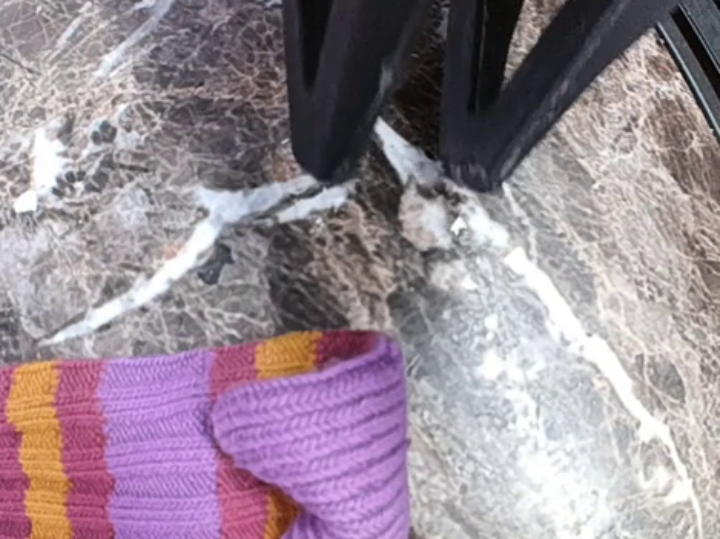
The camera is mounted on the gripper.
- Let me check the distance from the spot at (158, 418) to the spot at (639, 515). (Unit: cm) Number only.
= 11.1
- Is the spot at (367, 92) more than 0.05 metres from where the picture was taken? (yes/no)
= Yes.
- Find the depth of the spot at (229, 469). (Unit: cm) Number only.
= 8.6
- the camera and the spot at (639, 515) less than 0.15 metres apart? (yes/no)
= Yes.
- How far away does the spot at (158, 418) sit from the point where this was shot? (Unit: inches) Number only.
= 3.5
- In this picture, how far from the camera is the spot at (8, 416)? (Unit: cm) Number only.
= 8.5
